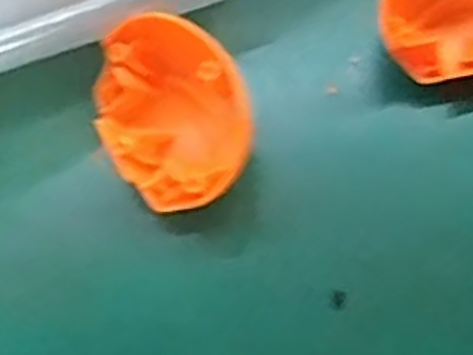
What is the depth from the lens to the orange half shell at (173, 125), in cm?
39.8
